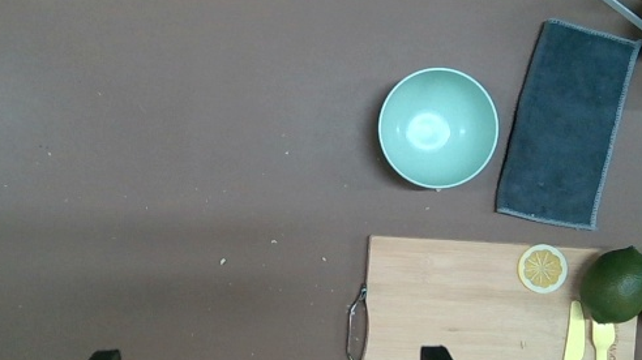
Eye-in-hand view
Thinking about their actual sizes, which is smaller, the green bowl at pixel (439, 118) or the lemon slice at pixel (543, 266)?
the lemon slice
Given the lemon slice at pixel (543, 266), is the green bowl at pixel (439, 118) left or right of it in the image?
left
Image-space vertical direction of the lemon slice at pixel (543, 266) relative to the green bowl at pixel (439, 118): up or down?
down
Ignoring left and right, is the cutting board at pixel (453, 294) up or down from the green bowl at pixel (439, 118) in the picture?
down
